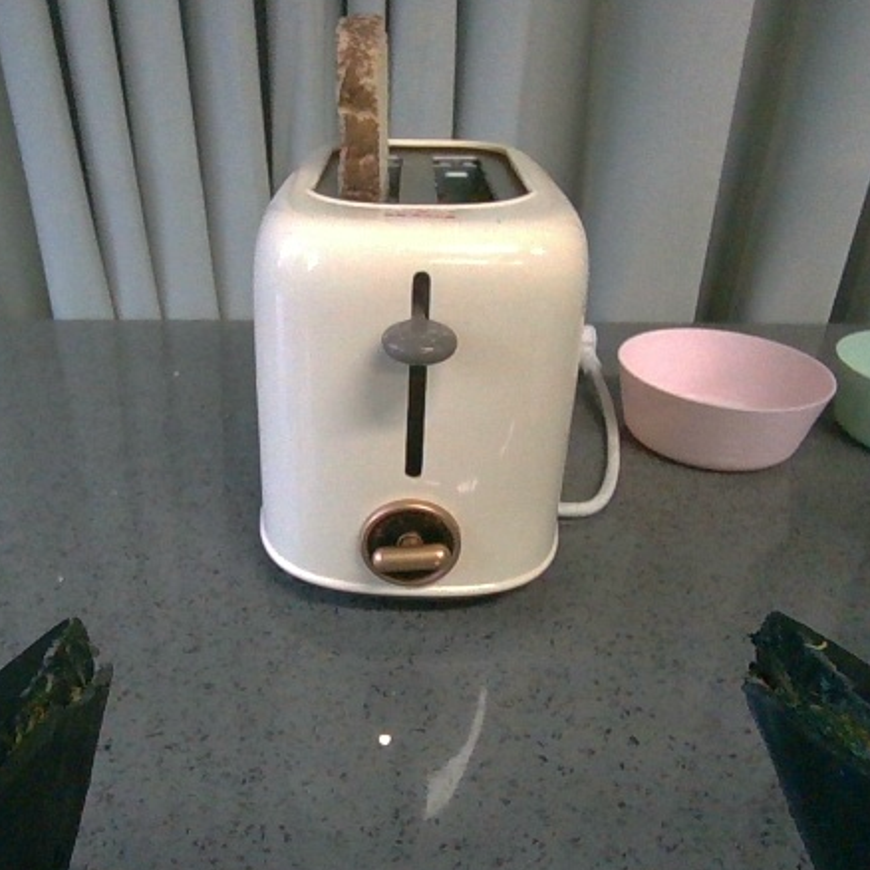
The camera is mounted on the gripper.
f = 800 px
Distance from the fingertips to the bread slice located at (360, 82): 28 centimetres.
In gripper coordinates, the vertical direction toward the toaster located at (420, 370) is down.
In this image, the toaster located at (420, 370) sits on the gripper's right.
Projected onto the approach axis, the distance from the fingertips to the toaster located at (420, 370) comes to 17 centimetres.
